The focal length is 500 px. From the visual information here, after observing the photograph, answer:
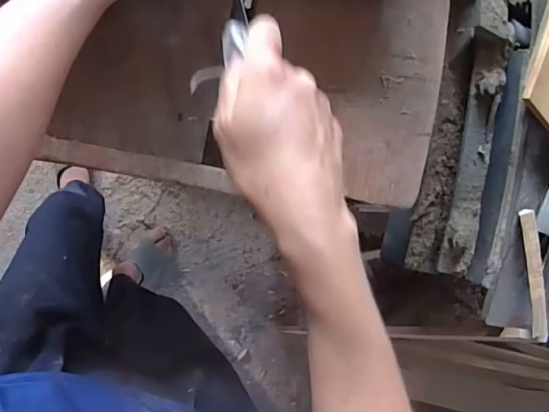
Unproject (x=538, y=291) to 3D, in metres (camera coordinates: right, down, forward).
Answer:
(0.316, 0.086, 0.520)

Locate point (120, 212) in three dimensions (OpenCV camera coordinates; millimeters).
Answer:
(-367, 14, 1153)

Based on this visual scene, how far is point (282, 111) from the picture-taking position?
272 millimetres

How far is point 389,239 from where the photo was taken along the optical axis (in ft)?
2.074

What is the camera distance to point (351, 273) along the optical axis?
277mm

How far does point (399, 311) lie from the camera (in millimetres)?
1449

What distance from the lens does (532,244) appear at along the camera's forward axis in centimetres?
52.0

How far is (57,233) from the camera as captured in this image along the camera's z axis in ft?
2.107

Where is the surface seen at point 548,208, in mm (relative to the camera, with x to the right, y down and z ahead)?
(332, -7, 531)

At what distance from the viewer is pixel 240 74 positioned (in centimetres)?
28.4

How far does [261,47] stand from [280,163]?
0.238 feet

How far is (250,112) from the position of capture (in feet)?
0.891

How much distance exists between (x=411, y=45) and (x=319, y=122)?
18.1cm

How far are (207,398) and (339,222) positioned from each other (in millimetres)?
233

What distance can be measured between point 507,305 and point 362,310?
364 mm

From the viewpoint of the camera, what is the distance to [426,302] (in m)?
1.418

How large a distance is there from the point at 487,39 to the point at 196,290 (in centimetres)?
92.0
